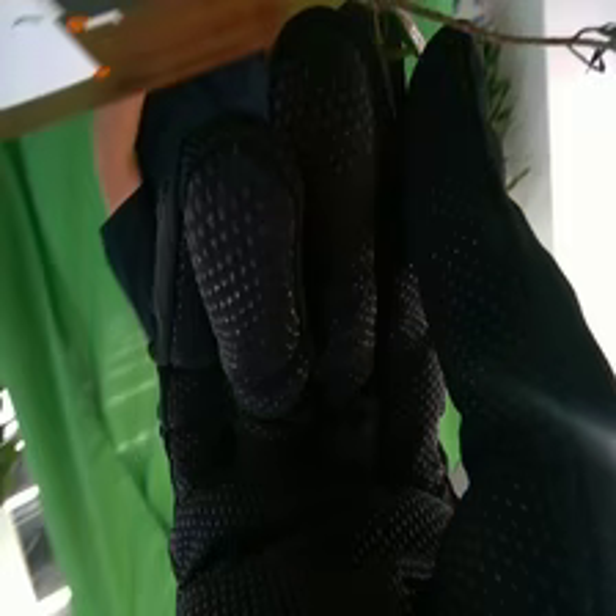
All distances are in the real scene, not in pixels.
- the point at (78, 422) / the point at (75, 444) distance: 50 millimeters
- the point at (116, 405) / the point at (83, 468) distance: 173 millimeters
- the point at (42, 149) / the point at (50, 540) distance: 827 millimeters
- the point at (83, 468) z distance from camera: 1172 millimeters
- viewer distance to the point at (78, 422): 1152 millimeters
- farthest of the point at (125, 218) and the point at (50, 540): the point at (50, 540)
